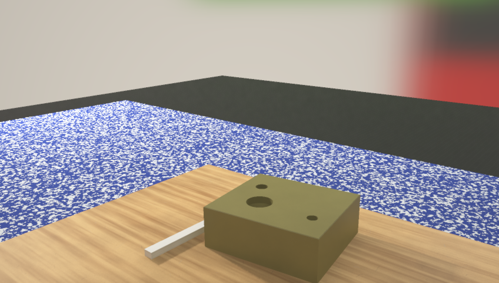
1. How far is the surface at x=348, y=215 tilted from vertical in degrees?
0 degrees
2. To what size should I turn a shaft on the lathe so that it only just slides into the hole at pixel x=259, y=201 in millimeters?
23 mm
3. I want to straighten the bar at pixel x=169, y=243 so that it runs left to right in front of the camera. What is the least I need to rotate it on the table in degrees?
49 degrees
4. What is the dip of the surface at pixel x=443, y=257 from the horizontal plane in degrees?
0 degrees
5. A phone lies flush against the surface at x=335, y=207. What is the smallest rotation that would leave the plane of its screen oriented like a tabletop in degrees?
0 degrees
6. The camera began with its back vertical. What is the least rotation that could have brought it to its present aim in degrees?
16 degrees
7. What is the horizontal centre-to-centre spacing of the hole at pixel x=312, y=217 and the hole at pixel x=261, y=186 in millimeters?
73 mm
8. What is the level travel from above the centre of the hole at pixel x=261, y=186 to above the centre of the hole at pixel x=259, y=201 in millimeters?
33 mm
